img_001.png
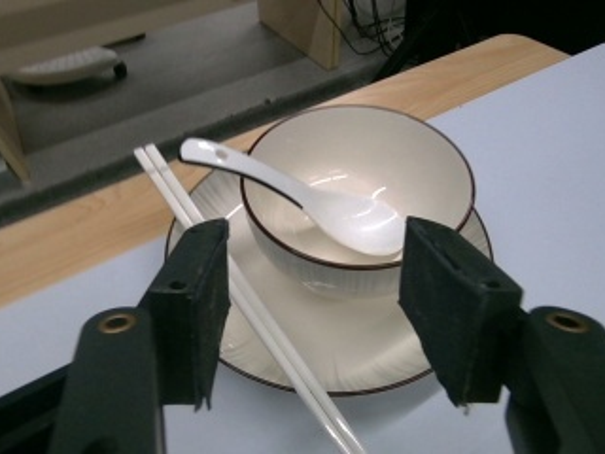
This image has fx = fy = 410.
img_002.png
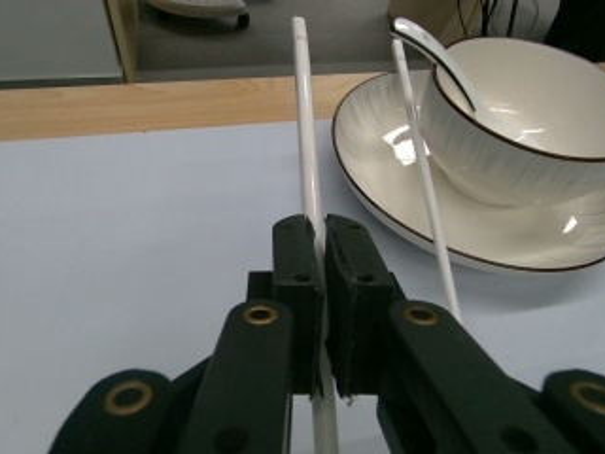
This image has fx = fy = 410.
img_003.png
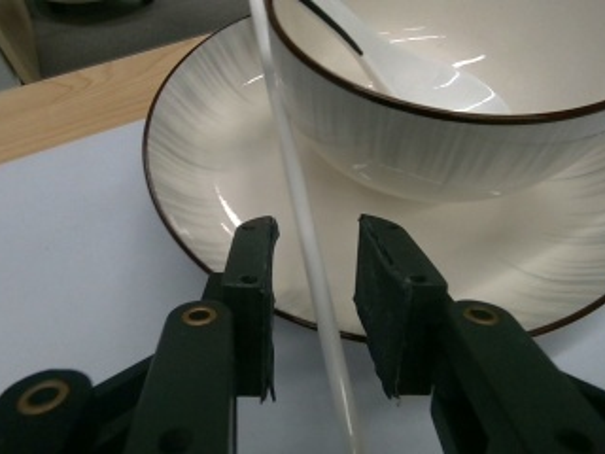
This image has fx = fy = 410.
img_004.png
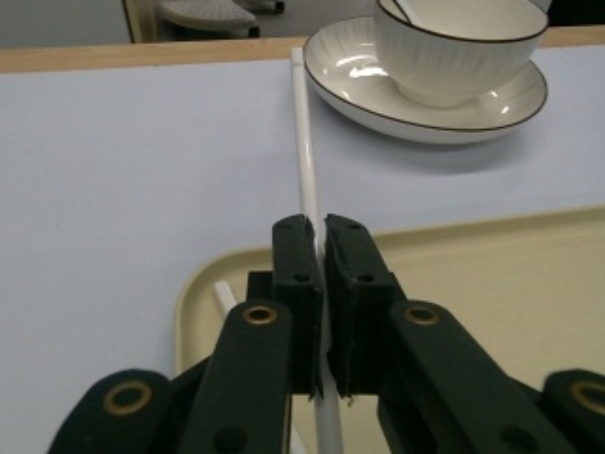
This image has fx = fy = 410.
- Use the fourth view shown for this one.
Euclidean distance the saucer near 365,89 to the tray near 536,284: 19cm.
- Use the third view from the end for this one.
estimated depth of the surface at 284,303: 8cm.
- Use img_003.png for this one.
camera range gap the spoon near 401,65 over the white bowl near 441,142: 5cm.
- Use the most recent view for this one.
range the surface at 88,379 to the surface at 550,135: 34cm.
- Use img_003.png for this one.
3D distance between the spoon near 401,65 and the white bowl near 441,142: 6cm.
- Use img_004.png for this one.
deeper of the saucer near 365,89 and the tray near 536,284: The saucer.
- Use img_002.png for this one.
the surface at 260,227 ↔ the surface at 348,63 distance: 154cm.
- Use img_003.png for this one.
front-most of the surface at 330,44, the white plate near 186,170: The surface at 330,44.
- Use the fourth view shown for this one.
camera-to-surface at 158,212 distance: 23cm.
